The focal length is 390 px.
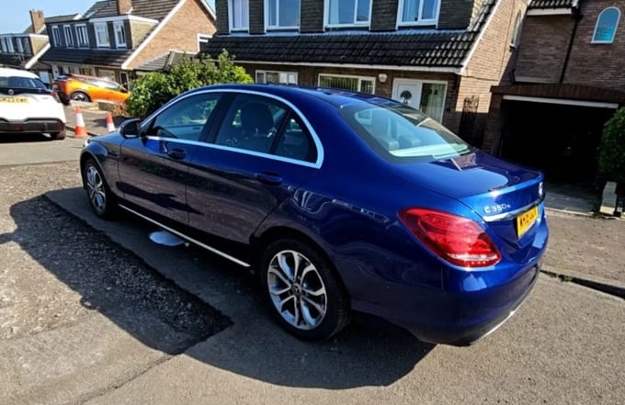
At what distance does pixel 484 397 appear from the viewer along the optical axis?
2.32m

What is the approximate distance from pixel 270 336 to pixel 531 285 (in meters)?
1.80

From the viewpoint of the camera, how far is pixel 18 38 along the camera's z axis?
37625 millimetres

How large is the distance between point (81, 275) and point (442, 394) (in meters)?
3.09

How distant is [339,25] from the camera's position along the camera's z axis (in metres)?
12.0

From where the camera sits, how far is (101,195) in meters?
4.62

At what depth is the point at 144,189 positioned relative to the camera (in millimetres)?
3873

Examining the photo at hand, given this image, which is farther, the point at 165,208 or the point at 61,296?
the point at 165,208

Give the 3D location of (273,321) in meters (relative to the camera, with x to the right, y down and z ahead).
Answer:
(-0.30, 0.91, 2.94)

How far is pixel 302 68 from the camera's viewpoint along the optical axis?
1251 cm

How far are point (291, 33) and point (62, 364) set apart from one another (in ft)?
42.3

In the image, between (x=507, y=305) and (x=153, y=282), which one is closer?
(x=507, y=305)

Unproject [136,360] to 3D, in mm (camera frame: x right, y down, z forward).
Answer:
(-1136, 1020, 2488)

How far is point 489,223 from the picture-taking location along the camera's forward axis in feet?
7.00

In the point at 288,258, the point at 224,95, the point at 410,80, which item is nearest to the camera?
the point at 288,258

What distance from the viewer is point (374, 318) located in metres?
2.36

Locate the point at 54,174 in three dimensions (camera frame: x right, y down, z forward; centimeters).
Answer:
(-441, -49, 659)

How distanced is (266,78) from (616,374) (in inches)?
529

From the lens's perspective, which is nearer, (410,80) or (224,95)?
(224,95)

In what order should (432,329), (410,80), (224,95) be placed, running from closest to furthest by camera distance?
(432,329)
(224,95)
(410,80)

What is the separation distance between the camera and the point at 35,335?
2668 mm

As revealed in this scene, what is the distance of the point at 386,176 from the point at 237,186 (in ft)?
3.93

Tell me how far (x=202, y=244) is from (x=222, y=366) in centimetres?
121
